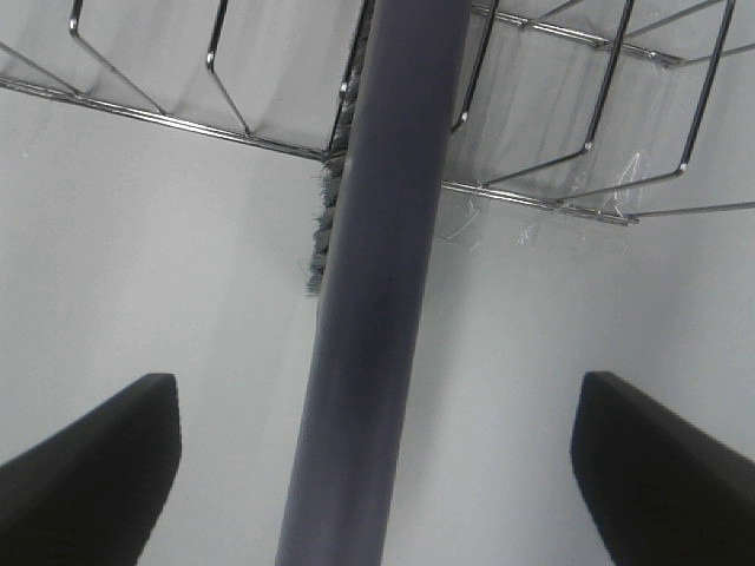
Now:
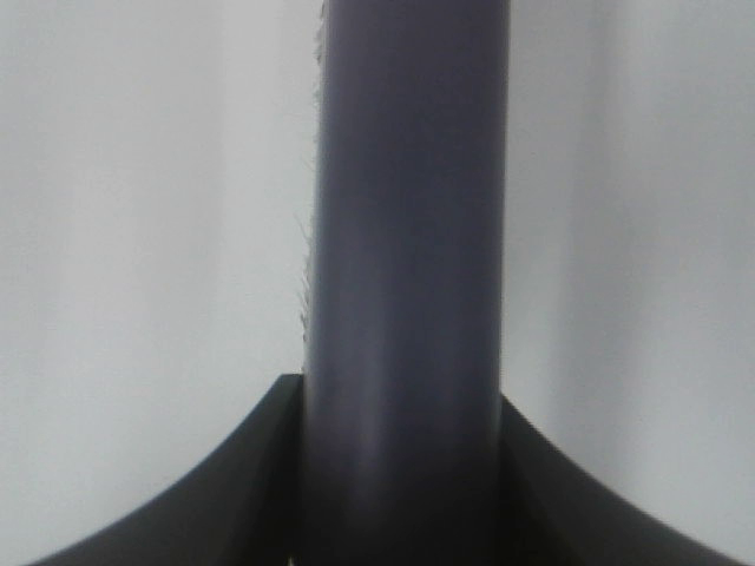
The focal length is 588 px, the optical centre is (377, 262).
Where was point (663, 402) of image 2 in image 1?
out of view
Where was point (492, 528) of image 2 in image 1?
on the gripper
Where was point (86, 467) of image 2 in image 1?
out of view
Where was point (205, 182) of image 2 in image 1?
[14, 421]
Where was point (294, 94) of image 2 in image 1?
[129, 344]
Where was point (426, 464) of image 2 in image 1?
moved
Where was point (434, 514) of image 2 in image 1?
moved
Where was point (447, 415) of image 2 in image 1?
on the gripper
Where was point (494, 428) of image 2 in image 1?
on the gripper
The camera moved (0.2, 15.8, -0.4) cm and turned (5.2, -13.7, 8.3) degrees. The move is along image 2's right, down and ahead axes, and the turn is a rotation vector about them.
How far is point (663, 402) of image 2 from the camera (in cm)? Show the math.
Same point in image 1: out of view, so can't triangulate
Depth ≈ 26.8 cm
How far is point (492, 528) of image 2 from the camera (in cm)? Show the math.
Same point in image 1: it moves with the camera, so can't triangulate
Depth ≈ 7.3 cm
